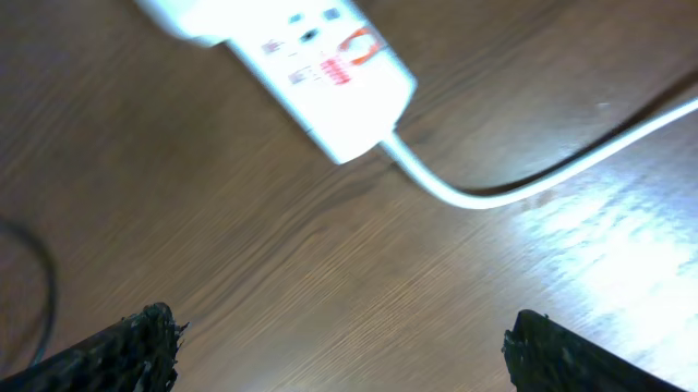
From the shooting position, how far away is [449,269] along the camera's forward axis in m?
0.261

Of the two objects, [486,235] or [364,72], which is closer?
[364,72]

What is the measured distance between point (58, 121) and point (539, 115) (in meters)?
0.331

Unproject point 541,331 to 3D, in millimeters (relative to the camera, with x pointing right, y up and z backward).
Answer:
(45, -32, -82)

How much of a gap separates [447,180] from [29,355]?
0.350 metres

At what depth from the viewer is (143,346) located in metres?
0.081

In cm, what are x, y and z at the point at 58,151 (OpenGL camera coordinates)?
(-20.3, 3.0, -24.7)

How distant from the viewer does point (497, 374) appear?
0.908 ft

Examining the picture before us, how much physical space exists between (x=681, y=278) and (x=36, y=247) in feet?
1.573

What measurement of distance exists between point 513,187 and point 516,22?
0.110 m

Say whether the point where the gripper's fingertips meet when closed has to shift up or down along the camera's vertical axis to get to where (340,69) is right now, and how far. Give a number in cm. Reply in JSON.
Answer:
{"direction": "up", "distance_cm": 10.9}

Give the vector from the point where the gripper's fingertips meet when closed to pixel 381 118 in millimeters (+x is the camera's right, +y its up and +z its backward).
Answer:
(22, 83, -126)

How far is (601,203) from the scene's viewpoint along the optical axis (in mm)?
250

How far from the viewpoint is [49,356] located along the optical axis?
0.909 ft

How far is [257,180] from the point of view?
0.819 ft

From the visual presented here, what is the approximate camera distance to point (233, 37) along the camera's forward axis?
0.206 metres

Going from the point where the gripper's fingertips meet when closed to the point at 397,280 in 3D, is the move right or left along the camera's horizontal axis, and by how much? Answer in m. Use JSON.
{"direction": "right", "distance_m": 0.039}

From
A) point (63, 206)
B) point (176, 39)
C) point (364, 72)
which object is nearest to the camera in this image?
point (364, 72)

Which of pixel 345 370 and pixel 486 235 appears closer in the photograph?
pixel 486 235

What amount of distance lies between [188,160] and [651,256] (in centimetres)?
34.3

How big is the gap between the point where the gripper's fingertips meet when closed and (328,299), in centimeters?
17.7

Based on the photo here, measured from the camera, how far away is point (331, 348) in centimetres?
27.3

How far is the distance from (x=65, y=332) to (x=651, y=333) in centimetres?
45.3

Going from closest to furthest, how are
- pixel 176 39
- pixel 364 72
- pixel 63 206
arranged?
pixel 364 72 → pixel 176 39 → pixel 63 206

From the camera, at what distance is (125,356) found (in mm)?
75

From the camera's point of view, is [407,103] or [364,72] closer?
[364,72]

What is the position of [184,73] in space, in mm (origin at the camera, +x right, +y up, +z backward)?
(-108, 82, -236)
